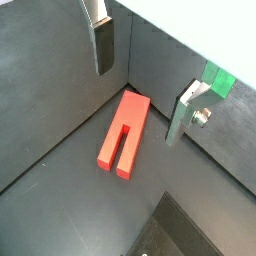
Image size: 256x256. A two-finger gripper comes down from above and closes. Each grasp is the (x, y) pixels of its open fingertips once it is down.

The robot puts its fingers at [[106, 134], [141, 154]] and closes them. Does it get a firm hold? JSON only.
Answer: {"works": true}

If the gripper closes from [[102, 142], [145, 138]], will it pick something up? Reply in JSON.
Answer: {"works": true}

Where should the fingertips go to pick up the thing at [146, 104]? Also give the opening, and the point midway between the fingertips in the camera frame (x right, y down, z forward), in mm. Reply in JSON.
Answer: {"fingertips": [[108, 125], [145, 140]], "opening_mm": 84, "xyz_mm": [4, 6, 339]}

